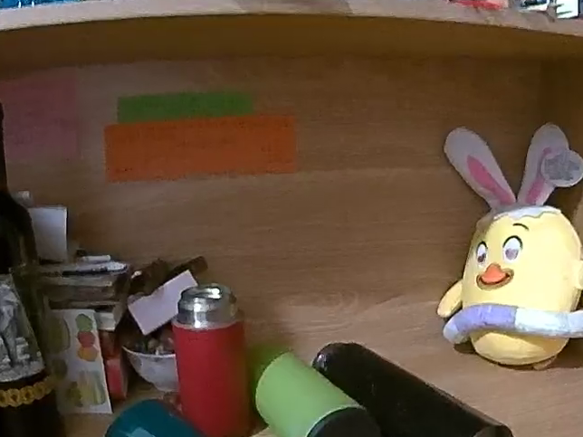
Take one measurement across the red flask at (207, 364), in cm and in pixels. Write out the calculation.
True size ≈ 5.9 cm
Edges: (176, 368), (247, 360)
Size in the image = √((247 − 176)² + (368 − 360)²) = 71 px
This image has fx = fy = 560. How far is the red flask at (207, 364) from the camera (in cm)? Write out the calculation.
Depth = focal length × true size ÷ size in the image = 560 × 5.9 ÷ 71 = 46.5 cm
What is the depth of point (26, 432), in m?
0.421
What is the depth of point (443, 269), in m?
0.689
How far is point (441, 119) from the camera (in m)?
0.633
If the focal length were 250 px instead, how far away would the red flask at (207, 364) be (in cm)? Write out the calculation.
Depth = focal length × true size ÷ size in the image = 250 × 5.9 ÷ 71 = 20.8 cm
